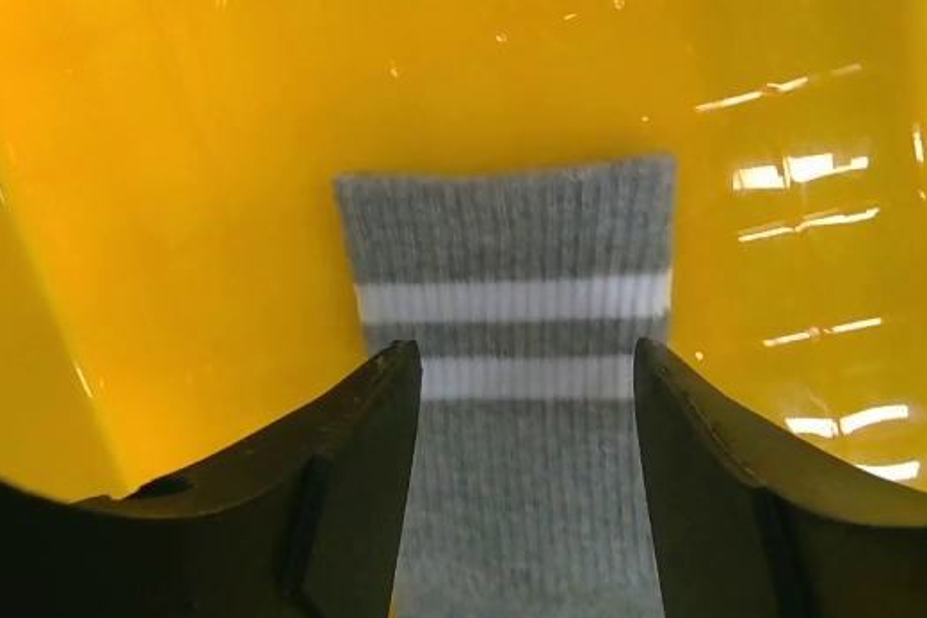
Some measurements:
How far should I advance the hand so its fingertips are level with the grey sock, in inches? ~0.6 inches
